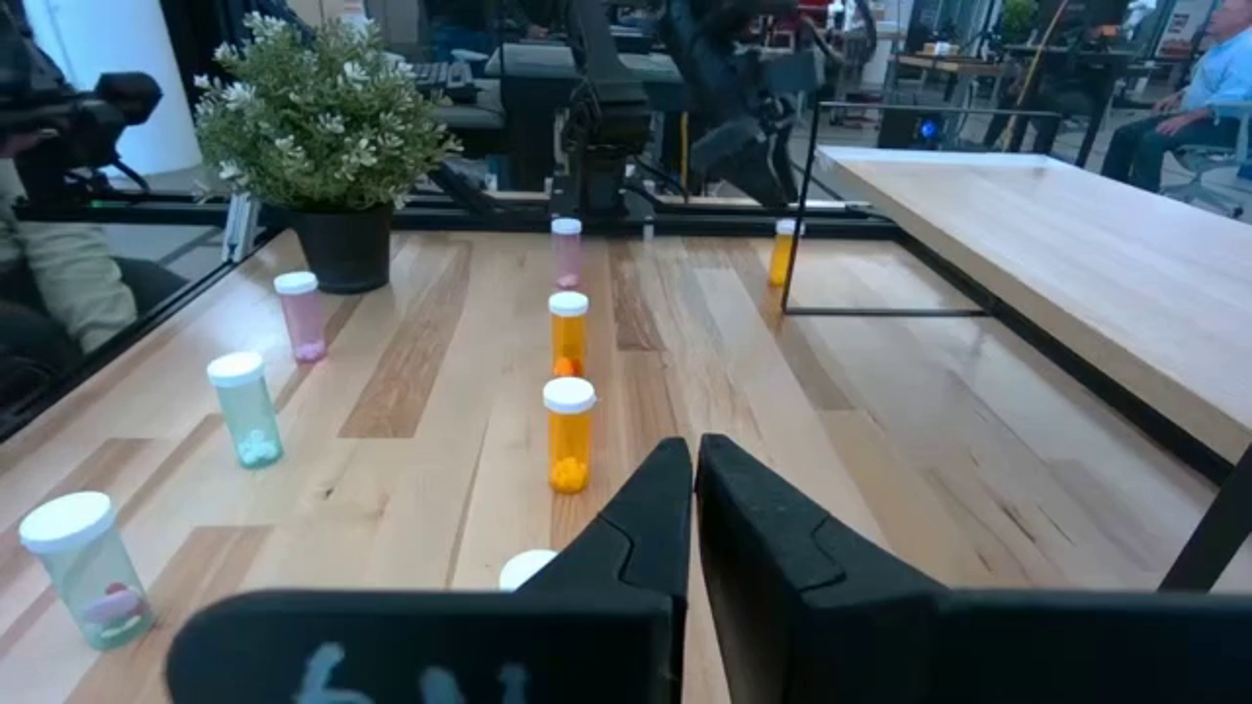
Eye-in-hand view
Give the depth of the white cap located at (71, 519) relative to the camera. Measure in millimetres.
232mm from the camera.
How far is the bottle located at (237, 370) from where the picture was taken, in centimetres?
Estimated at 33.2cm.
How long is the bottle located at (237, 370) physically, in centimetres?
Somewhere around 6.6cm.
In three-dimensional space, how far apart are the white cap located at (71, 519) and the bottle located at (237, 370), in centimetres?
Roughly 11.3cm in a straight line.
